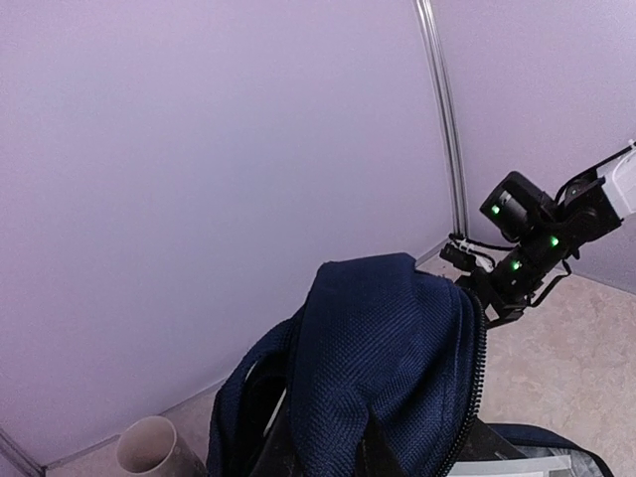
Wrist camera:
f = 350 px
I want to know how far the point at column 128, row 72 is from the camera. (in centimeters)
~43.3 centimeters
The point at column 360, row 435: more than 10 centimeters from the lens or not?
no
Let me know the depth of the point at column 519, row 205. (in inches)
~14.4 inches
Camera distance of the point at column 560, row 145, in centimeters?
~58.7 centimeters
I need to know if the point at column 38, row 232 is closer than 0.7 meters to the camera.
yes
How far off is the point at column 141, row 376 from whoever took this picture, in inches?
~21.4 inches
